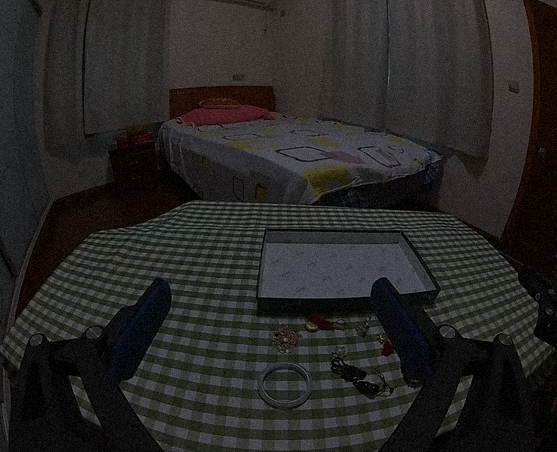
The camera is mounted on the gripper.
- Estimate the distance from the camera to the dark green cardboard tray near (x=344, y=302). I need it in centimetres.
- Around 36.8 centimeters.
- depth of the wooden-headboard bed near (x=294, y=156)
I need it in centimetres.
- It's about 96.7 centimeters away.
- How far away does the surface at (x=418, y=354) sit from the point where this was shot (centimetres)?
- It's roughly 6.7 centimeters from the lens.
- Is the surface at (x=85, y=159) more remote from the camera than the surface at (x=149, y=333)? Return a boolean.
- True
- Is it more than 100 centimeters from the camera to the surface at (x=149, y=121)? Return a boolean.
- True
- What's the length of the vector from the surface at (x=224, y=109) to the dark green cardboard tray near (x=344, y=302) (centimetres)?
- Looks like 231.3 centimeters.
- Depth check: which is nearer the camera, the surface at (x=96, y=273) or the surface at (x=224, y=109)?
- Going with the surface at (x=96, y=273).
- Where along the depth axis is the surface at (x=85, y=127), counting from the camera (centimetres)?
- The camera is 159.7 centimeters from the surface at (x=85, y=127).
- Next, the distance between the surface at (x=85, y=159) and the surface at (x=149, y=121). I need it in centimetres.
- roughly 80.9 centimeters
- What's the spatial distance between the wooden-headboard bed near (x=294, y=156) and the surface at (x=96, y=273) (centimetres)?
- The distance is about 82.6 centimeters.
